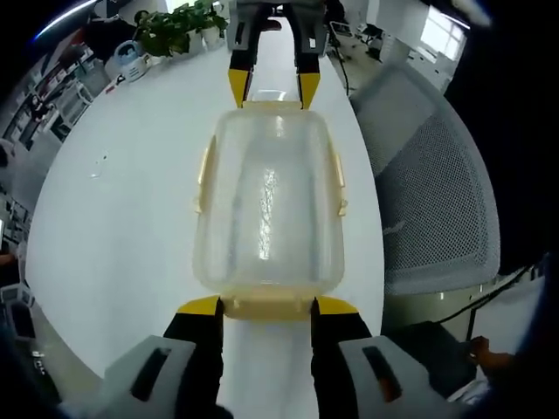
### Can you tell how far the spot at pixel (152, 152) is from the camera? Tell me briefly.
12 in.

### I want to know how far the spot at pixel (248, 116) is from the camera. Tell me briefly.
7 in, roughly.

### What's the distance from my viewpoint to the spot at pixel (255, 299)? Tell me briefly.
Looks like 4 in.

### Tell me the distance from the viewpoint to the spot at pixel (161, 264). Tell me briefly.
It's 9 in away.

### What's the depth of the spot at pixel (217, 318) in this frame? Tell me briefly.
Close to 3 in.

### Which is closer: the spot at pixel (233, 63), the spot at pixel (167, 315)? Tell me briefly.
The spot at pixel (233, 63), I think.

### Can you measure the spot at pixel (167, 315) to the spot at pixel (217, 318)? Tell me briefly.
It's about 7 in.

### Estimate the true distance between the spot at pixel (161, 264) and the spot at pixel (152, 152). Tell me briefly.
About 9 in, straight-line.

